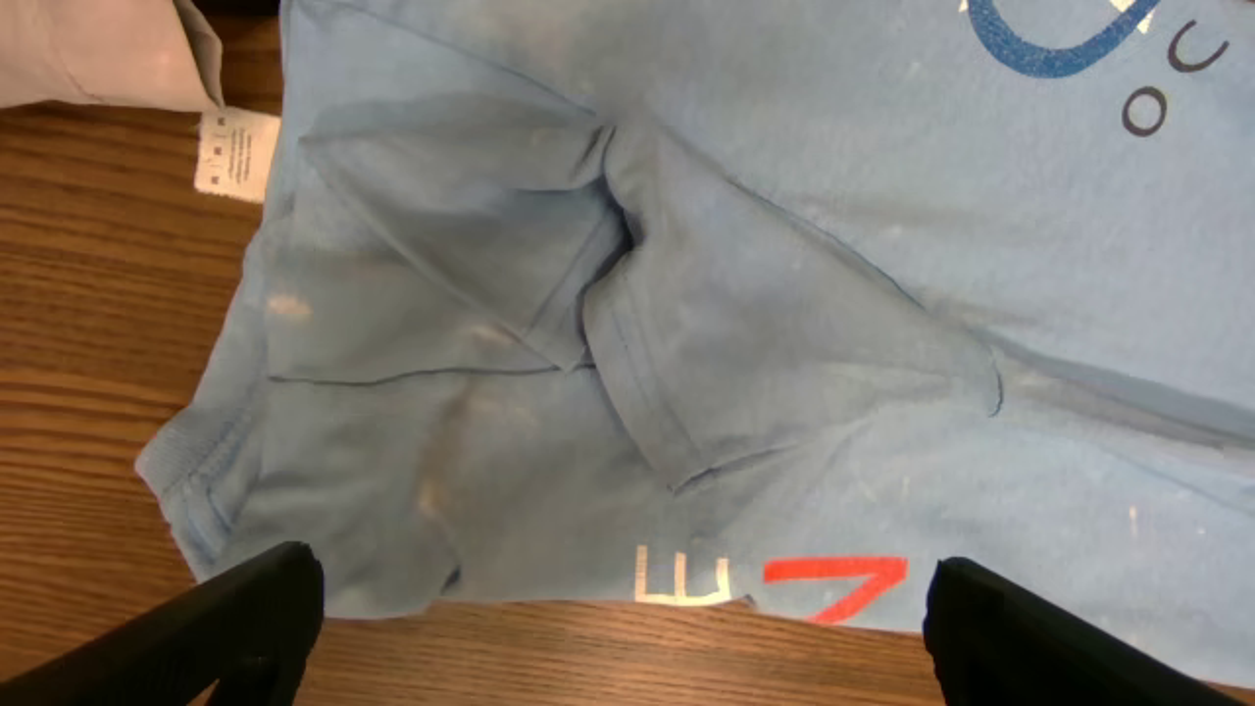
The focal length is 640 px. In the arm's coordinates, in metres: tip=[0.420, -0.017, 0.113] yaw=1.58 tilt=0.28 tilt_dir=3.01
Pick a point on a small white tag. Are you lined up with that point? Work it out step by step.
Small white tag: pixel (238, 130)
Going straight down, the gripper lands at: (613, 395)
Offset right in the image ≈ -0.115 m
Offset up in the image ≈ 0.083 m
Image right, in the arm's axes = (cos(yaw), sin(yaw)) = (cos(1.58), sin(1.58)) = (-0.009, 1.000)
Image up, in the arm's axes = (-sin(yaw), cos(yaw)) = (-1.000, -0.009)
Move = offset right × image right + offset up × image up = -0.115 × (-0.009, 1.000) + 0.083 × (-1.000, -0.009) = (-0.082, -0.116) m
Goal = tip + move = (0.420, -0.017) + (-0.082, -0.116) = (0.338, -0.133) m
Length of the move = √((-0.082)² + (-0.116)²) = 0.142 m
Lined up (within 0.02 m)? 0.142 ≥ 0.02, so no
